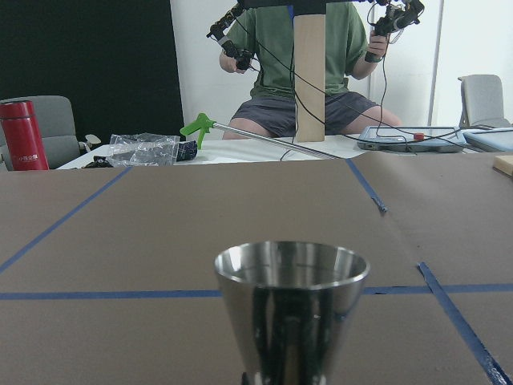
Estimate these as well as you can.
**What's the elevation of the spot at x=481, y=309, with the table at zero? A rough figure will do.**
It's 0 mm up.

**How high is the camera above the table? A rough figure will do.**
The camera is at 185 mm.

